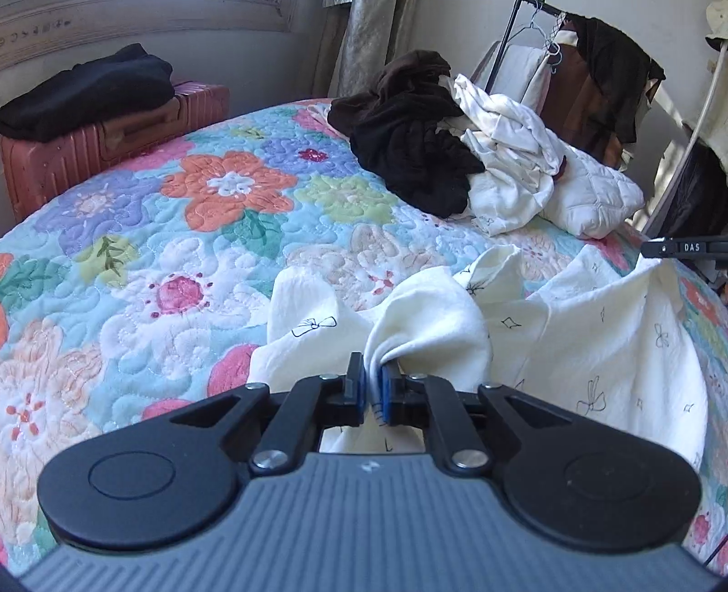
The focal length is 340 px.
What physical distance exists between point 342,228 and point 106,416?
275mm

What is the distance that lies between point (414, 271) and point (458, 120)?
0.363 metres

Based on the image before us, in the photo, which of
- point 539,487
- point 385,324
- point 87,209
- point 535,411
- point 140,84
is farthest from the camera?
point 140,84

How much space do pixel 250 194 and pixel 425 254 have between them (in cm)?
20.5

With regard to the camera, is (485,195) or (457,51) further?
(457,51)

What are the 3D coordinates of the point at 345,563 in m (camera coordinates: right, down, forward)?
(-0.003, 0.040, 0.035)

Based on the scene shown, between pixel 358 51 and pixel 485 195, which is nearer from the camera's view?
pixel 485 195

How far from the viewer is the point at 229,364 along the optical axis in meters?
0.206

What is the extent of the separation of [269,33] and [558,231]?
1042 millimetres

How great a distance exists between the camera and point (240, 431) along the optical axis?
0.069m

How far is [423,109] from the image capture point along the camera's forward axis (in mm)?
492

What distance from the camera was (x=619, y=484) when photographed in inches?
1.63

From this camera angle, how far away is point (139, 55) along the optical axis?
1.356 feet

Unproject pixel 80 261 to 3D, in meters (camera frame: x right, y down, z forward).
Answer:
(-0.262, -0.018, 0.226)

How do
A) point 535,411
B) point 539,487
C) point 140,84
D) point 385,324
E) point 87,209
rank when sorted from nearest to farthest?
point 539,487, point 535,411, point 385,324, point 87,209, point 140,84

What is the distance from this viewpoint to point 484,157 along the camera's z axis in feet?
1.532

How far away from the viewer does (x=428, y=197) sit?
43.8 cm

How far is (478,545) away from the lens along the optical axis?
1.47 inches

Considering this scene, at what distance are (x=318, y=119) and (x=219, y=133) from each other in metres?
0.226

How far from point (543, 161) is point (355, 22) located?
0.828 m

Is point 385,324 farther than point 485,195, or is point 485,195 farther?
point 485,195

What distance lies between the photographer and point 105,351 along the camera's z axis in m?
0.183

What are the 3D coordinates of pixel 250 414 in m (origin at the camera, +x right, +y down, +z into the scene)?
(-0.029, 0.033, 0.077)
